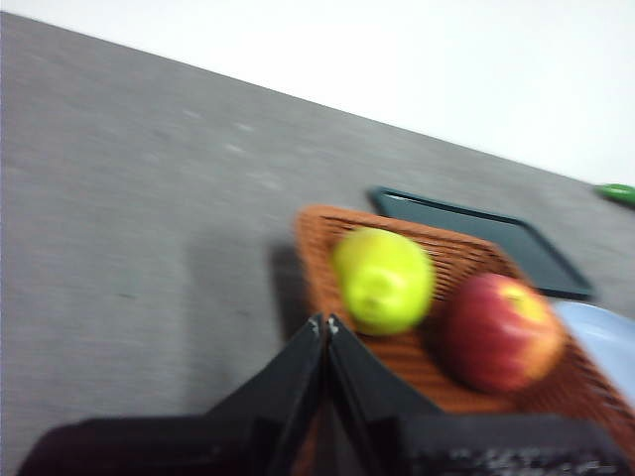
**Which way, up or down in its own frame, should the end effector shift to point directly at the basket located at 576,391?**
Shift down.

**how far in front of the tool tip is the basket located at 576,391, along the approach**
127 mm in the pointing direction.

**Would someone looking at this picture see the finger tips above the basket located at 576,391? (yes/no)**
Yes.

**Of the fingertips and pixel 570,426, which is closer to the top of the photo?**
The fingertips are nearer the top of the photo than pixel 570,426.

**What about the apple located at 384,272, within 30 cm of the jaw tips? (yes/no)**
yes

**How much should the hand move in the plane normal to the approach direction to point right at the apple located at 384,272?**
Go 36 mm to the right and 41 mm down.

